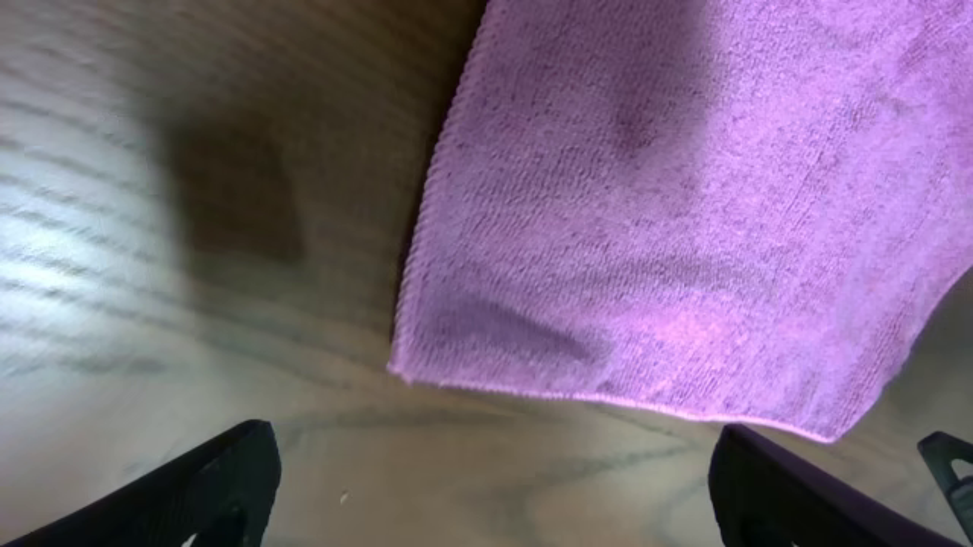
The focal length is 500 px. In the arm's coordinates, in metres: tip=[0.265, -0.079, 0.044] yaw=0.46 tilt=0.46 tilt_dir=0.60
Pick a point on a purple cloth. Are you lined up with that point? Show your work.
Purple cloth: pixel (690, 256)
Spot straight below the gripper: (402, 325)
Error right in the image ~ 0.108 m
Error up in the image ~ 0.006 m
Image right, in the arm's axes = (cos(yaw), sin(yaw)) = (cos(0.46), sin(0.46)) = (0.896, 0.444)
Image up, in the arm's axes = (-sin(yaw), cos(yaw)) = (-0.444, 0.896)
Move = error right * image right + error up * image up = 0.108 * (0.896, 0.444) + 0.006 * (-0.444, 0.896) = (0.094, 0.053) m
Target = tip + move = (0.265, -0.079) + (0.094, 0.053) = (0.359, -0.026) m
Distance to move = sqrt(0.094**2 + 0.053**2) = 0.108 m
Lined up (within 0.02 m)? 0.108 >= 0.02, so no
